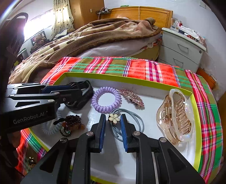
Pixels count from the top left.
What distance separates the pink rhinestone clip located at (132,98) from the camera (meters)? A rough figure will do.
I'd say 0.15 meters.
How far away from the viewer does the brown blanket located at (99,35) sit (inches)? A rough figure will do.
About 16 inches from the camera.
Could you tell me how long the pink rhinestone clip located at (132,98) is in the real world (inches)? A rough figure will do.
close to 2 inches
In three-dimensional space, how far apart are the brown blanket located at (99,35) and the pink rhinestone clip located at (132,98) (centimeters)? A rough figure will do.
roughly 45 centimeters
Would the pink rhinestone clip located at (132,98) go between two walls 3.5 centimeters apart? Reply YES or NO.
YES.
